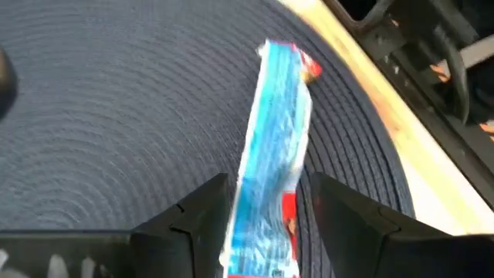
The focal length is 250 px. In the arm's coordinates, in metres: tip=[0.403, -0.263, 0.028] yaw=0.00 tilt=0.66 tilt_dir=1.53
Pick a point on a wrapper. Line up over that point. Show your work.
Wrapper: at (275, 154)
Going straight down, the gripper lands at: (271, 185)
Offset right in the image ≈ 0.002 m
Offset up in the image ≈ 0.012 m
Image right, in the arm's axes = (cos(yaw), sin(yaw)) = (cos(0.00), sin(0.00)) = (1.000, 0.000)
Image up, in the arm's axes = (-sin(yaw), cos(yaw)) = (0.000, 1.000)
Move = offset right * image right + offset up * image up = 0.002 * (1.000, 0.000) + 0.012 * (0.000, 1.000) = (0.002, 0.012) m
Target = tip + move = (0.403, -0.263) + (0.002, 0.012) = (0.405, -0.251) m
Distance to move = sqrt(0.002^2 + 0.012^2) = 0.012 m
Lined up before the move (within 0.02 m)? 0.012 < 0.02, so yes
